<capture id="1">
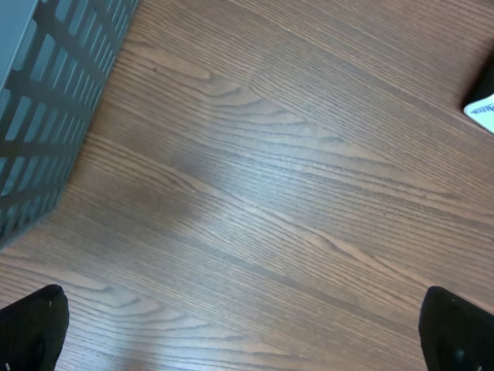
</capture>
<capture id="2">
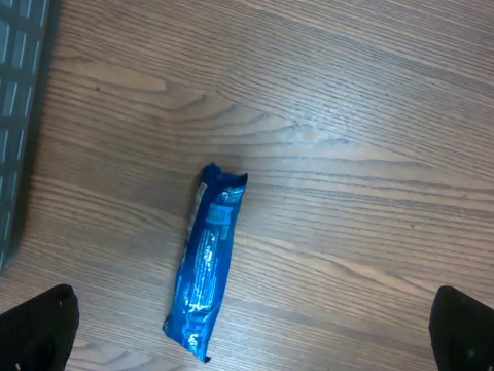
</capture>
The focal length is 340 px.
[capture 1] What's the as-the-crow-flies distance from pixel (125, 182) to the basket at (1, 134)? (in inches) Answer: 9.2 inches.
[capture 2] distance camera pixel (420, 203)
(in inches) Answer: 13.7 inches.
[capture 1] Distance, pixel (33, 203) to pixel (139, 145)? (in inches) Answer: 5.9 inches.
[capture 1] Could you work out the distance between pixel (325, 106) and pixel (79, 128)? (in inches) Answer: 11.3 inches.
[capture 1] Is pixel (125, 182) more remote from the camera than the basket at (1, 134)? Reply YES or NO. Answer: YES.
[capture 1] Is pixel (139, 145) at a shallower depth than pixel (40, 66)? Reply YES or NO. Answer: NO.
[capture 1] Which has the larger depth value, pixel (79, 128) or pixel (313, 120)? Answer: Pixel (313, 120).
